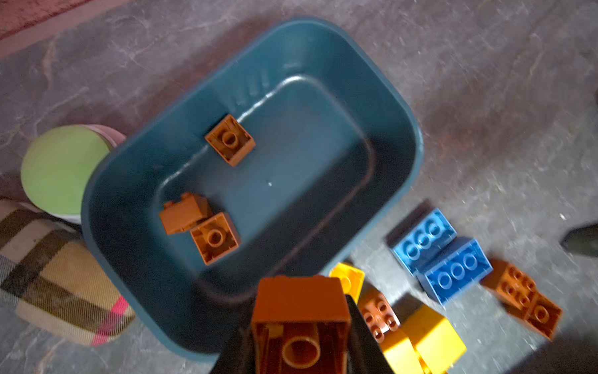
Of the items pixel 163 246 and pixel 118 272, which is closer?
pixel 118 272

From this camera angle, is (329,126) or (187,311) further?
(329,126)

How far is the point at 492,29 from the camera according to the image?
27.0 cm

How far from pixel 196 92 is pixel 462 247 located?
27.1 centimetres

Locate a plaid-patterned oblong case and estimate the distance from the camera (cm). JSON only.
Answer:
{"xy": [52, 270], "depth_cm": 17.9}

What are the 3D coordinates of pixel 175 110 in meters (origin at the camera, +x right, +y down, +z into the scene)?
(-0.092, -0.053, 0.166)

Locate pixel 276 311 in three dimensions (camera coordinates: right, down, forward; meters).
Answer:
(-0.007, 0.038, 0.074)

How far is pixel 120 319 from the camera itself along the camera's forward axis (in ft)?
0.613

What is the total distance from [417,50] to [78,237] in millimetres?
389

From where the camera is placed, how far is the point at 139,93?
0.752ft

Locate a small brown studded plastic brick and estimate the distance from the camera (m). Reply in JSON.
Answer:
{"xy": [299, 312], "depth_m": 0.073}

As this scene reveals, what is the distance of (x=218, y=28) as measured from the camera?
24.2 centimetres

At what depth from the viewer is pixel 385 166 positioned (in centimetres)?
22.0

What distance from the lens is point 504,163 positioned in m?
0.257

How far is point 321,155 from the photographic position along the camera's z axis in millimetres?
236

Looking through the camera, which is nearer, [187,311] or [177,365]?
[187,311]

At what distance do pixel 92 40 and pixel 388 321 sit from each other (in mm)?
396

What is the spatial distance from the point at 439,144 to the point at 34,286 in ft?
1.275

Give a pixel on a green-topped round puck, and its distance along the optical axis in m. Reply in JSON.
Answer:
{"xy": [62, 169], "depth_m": 0.184}

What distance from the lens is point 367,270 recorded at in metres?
0.234
